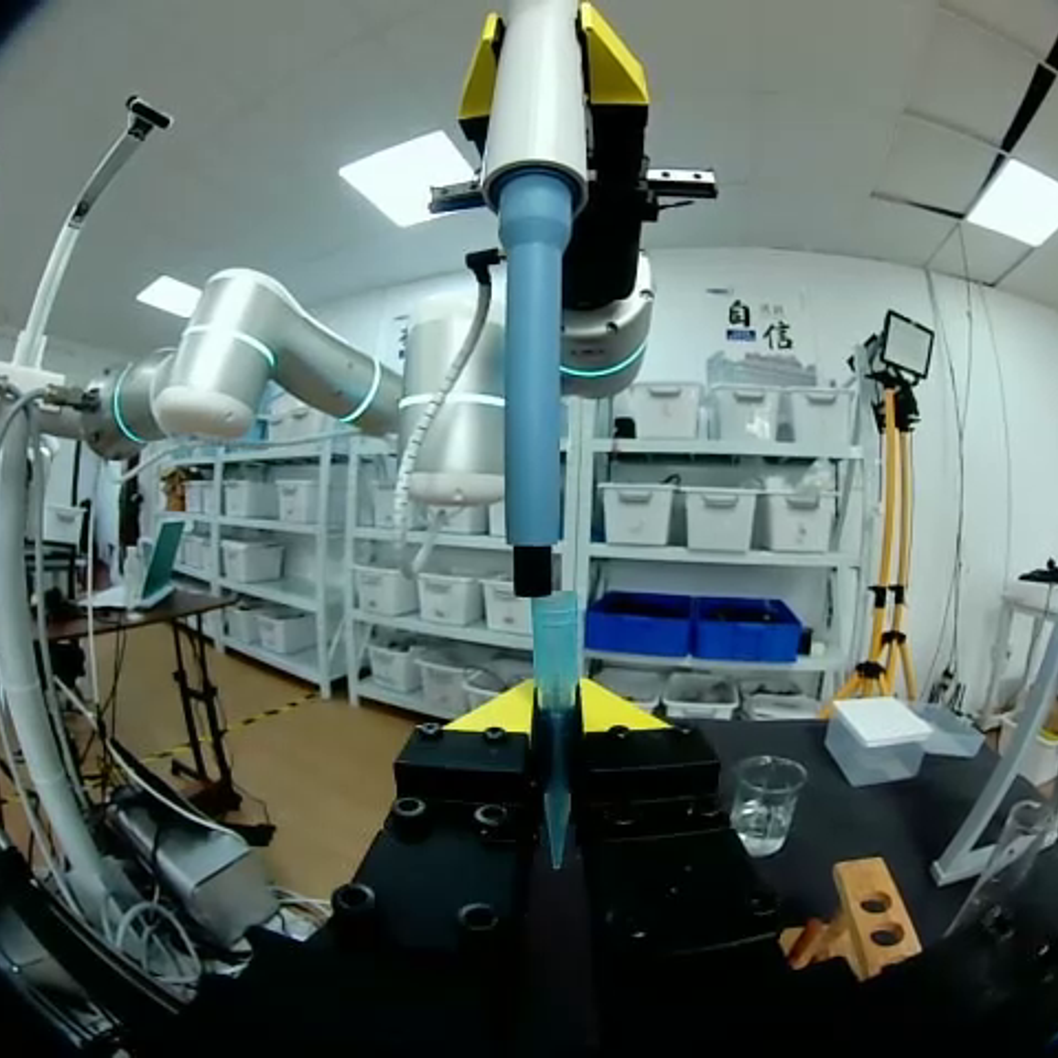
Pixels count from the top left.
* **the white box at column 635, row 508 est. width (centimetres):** 24.5
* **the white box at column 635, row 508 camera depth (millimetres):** 1749
